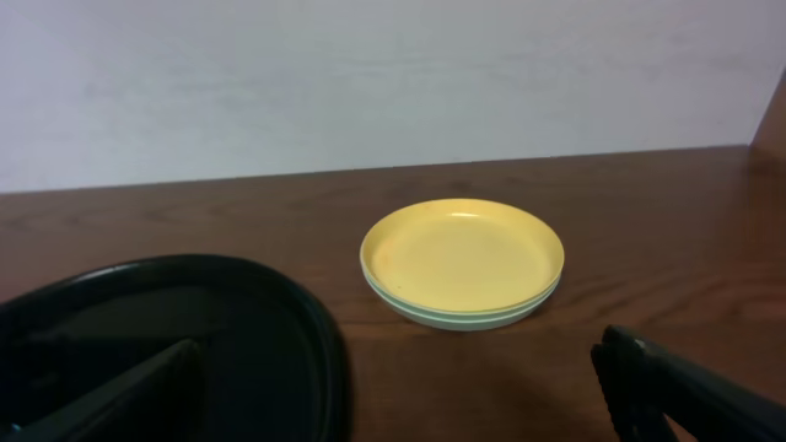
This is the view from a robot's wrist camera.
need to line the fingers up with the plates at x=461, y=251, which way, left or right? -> Right.
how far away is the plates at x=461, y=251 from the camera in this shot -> 15.9 in.
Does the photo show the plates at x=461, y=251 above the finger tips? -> Yes.
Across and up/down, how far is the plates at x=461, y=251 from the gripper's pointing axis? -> 2.8 in to the right and 4.9 in down.
